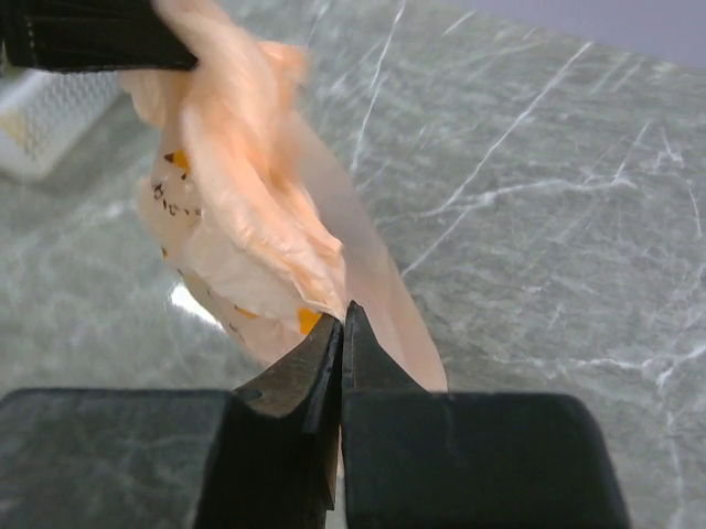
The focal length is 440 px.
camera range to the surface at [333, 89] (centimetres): 50.6
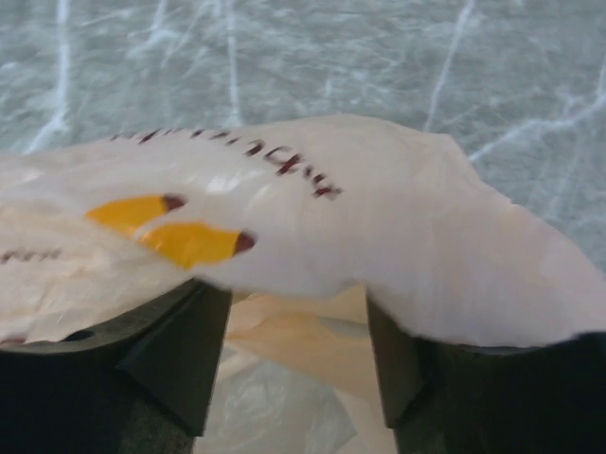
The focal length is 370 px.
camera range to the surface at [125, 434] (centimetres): 7.1
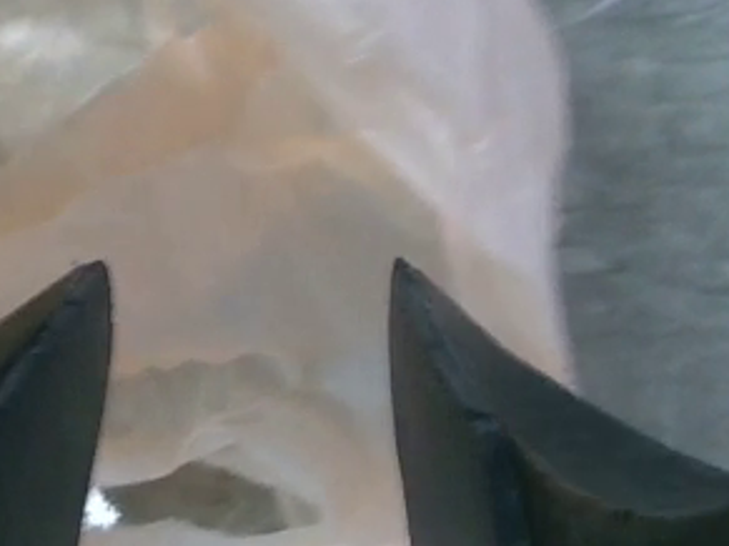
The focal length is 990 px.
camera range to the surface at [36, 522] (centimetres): 10.6
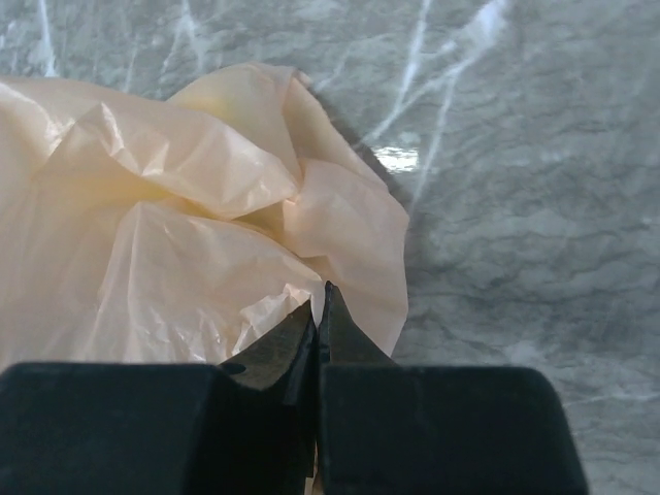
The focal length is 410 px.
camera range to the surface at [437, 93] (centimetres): 17.4
